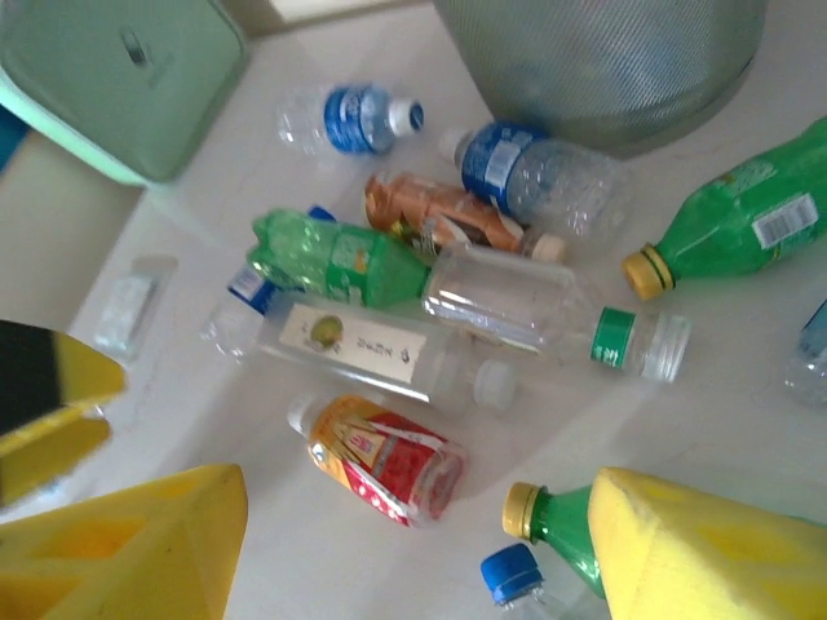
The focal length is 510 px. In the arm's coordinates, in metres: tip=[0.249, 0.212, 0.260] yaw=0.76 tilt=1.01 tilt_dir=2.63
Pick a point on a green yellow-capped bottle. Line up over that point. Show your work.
Green yellow-capped bottle: pixel (549, 518)
Going straight down, the gripper lands at: (581, 543)
Offset right in the picture: about -0.016 m
Offset up in the picture: about 0.012 m
Picture right, in the arm's axes = (cos(yaw), sin(yaw)) = (cos(0.76), sin(0.76)) = (0.725, 0.689)
Picture up, in the arm's axes = (-sin(yaw), cos(yaw)) = (-0.689, 0.725)
Move = offset right * picture right + offset up * picture up = -0.016 * (0.725, 0.689) + 0.012 * (-0.689, 0.725) = (-0.020, -0.002) m
Goal = tip + move = (0.249, 0.212) + (-0.020, -0.002) = (0.229, 0.210) m
Distance to move = sqrt((-0.020)^2 + (-0.002)^2) = 0.02010 m
Lined up before the move (within 0.02 m)? 0.02010 >= 0.02, so no
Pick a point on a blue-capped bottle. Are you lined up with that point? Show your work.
Blue-capped bottle: pixel (517, 574)
Going straight down, the gripper lands at: (581, 543)
Offset right in the picture: about -0.036 m
Offset up in the picture: about -0.015 m
Picture right, in the arm's axes = (cos(yaw), sin(yaw)) = (cos(0.76), sin(0.76)) = (0.725, 0.689)
Picture up, in the arm's axes = (-sin(yaw), cos(yaw)) = (-0.689, 0.725)
Move = offset right * picture right + offset up * picture up = -0.036 * (0.725, 0.689) + (-0.015) * (-0.689, 0.725) = (-0.016, -0.036) m
Goal = tip + move = (0.249, 0.212) + (-0.016, -0.036) = (0.233, 0.176) m
Distance to move = sqrt((-0.016)^2 + (-0.036)^2) = 0.039 m
Lined up (within 0.02 m)? 0.039 >= 0.02, so no
